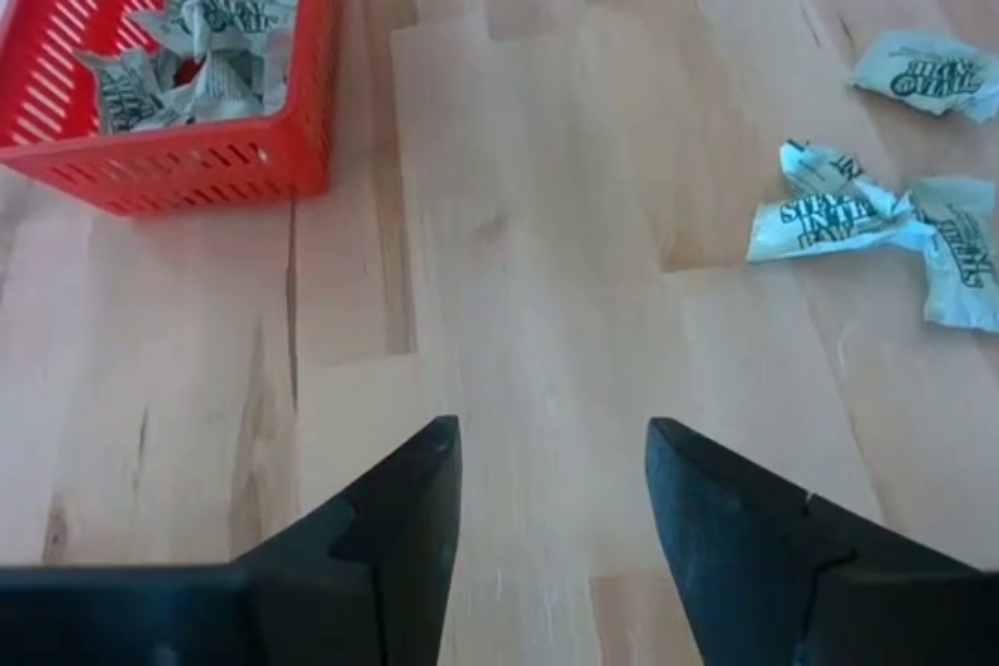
Hey, could you tell me where the green-and-white packet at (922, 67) sits relative to the gripper camera? Give me x, y, z in m, with the axes defined as x forward, y left, z up.
0.216, -0.154, 0.099
